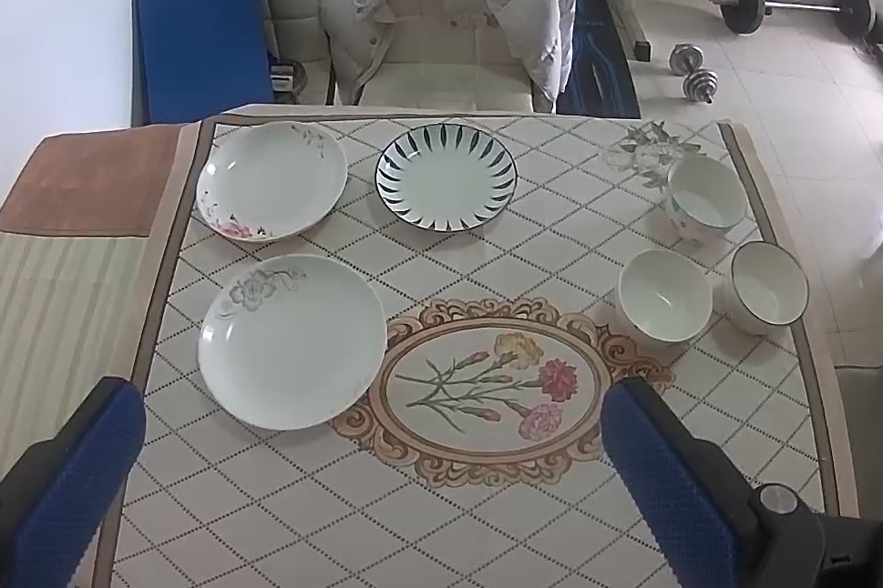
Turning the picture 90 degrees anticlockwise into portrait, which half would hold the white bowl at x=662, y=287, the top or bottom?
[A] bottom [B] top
B
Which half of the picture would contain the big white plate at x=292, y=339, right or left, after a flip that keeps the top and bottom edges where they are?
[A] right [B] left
A
